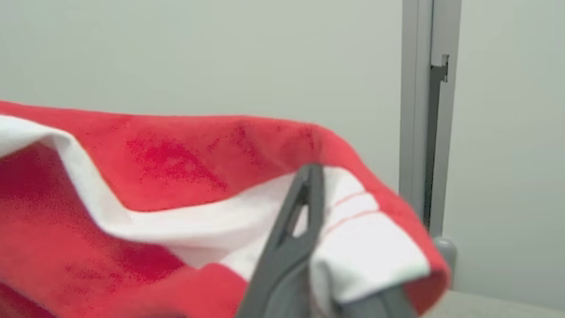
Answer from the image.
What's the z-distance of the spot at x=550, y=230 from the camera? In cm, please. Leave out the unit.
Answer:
55.2
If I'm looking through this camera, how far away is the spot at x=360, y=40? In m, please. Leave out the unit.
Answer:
0.572
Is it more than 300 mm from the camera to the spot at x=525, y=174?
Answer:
Yes
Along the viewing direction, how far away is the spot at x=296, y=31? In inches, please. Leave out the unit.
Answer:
23.8
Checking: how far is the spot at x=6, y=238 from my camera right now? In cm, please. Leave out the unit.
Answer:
14.5
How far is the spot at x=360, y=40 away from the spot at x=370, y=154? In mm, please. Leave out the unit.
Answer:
155
